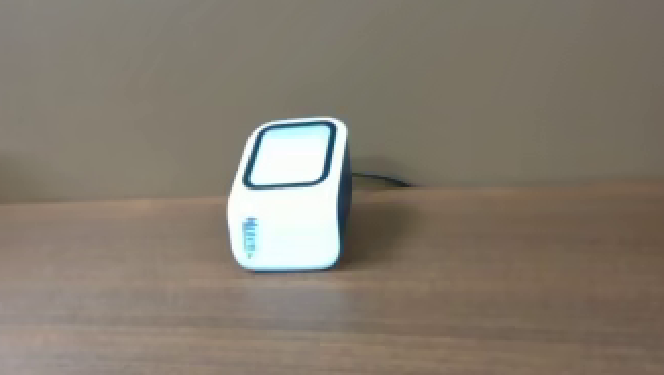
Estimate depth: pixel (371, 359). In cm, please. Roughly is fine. 41 cm
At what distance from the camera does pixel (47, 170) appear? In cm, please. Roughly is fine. 74 cm
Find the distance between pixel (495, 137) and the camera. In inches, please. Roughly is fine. 24 in
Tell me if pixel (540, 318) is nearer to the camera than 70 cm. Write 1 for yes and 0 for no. 1
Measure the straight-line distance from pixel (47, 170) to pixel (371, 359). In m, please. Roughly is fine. 0.49 m
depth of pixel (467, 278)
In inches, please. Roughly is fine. 19 in
